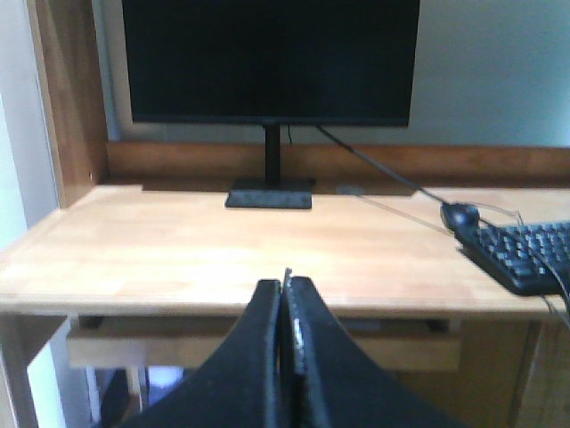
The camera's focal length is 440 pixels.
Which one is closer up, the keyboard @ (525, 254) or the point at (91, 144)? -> keyboard @ (525, 254)
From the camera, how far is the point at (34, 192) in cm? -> 86.0
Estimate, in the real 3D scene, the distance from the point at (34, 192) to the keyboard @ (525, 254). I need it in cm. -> 85.9
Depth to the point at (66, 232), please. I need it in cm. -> 75.0
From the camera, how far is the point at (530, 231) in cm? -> 69.7
